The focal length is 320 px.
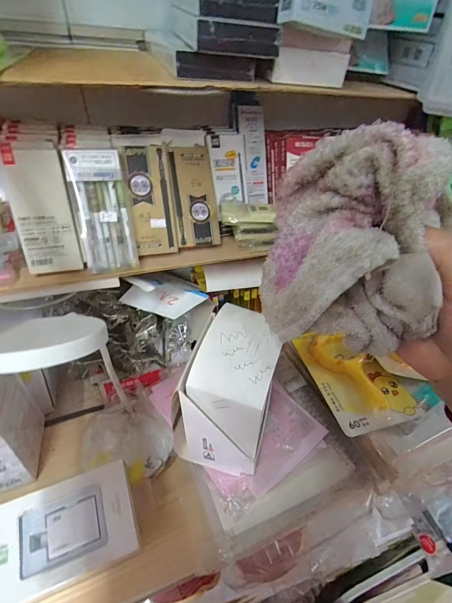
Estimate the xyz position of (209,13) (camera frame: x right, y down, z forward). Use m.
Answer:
(-0.015, -0.289, 0.340)

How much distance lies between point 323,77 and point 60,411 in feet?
2.05

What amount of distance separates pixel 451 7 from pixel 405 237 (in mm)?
435

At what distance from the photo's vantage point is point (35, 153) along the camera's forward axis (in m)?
0.41

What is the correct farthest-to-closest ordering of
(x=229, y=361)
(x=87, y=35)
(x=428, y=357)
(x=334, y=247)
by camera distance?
(x=87, y=35) > (x=229, y=361) > (x=428, y=357) > (x=334, y=247)

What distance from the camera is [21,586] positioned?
0.33 meters

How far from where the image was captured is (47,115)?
514mm

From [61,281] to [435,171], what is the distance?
1.492 ft

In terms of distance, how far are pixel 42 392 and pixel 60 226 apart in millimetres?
251

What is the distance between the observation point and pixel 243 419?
0.32m

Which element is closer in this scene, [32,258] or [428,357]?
[428,357]

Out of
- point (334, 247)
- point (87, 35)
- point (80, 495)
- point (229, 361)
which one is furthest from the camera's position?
point (87, 35)

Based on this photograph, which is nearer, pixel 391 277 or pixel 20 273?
pixel 391 277

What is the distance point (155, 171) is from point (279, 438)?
15.96 inches

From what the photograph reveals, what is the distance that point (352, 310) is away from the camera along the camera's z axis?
0.20 m

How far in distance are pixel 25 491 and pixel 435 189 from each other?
554 millimetres

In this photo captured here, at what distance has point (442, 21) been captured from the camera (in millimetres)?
412

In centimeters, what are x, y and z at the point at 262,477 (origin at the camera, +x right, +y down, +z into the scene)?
(4.5, 21.5, 38.4)

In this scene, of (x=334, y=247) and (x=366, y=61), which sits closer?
(x=334, y=247)

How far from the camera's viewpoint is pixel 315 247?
0.555 feet

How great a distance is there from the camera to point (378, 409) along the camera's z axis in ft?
1.27

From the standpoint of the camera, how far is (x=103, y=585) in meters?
0.34

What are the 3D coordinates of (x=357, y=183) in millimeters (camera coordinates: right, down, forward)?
(65, -57, 158)
